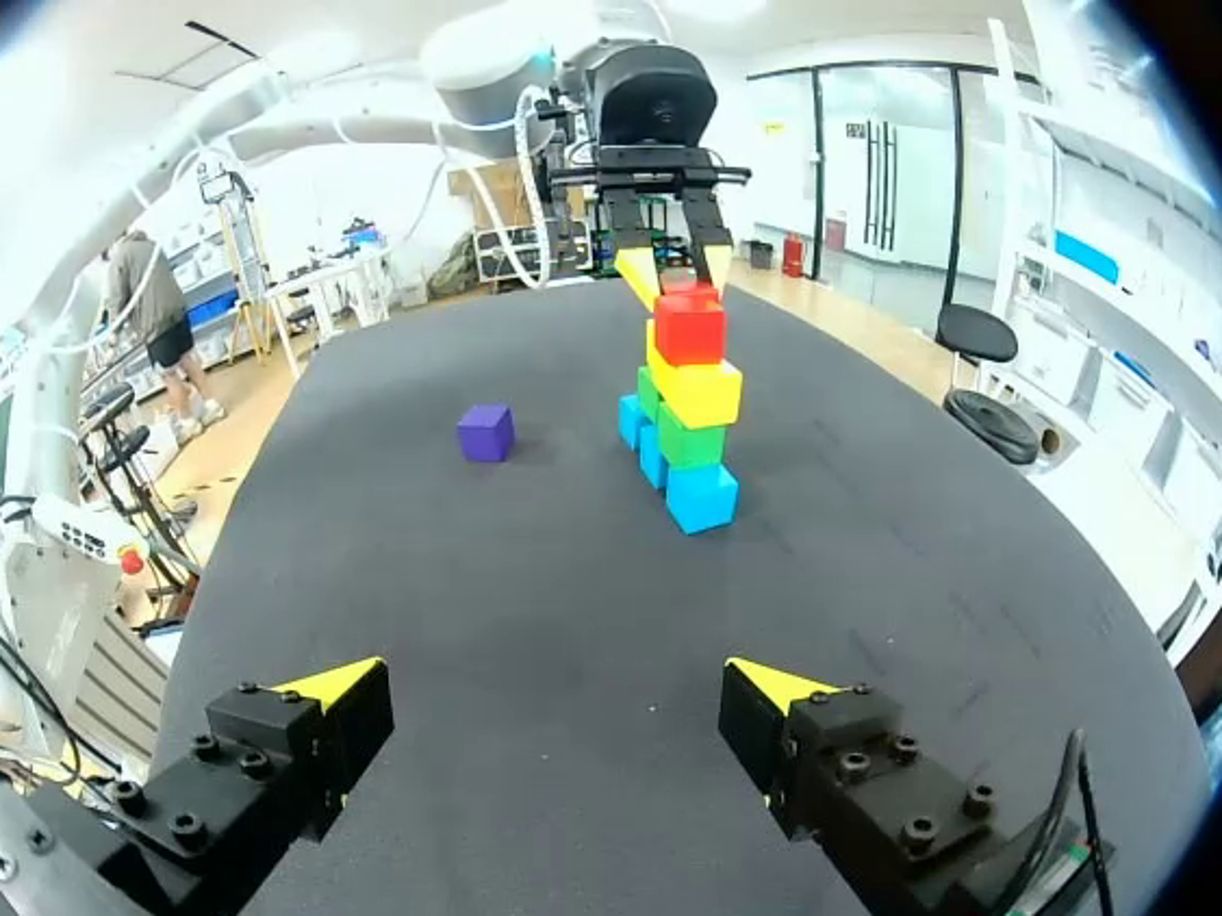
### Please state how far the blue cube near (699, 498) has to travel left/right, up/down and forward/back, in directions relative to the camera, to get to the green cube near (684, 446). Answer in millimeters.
Left by 9 millimeters, then up by 28 millimeters, then back by 3 millimeters.

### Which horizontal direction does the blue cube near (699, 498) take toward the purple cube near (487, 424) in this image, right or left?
Left.

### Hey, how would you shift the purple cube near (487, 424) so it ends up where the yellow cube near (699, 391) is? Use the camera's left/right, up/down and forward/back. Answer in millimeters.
Right by 123 millimeters, then up by 1 millimeter, then back by 89 millimeters.

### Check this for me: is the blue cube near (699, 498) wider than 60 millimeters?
No.

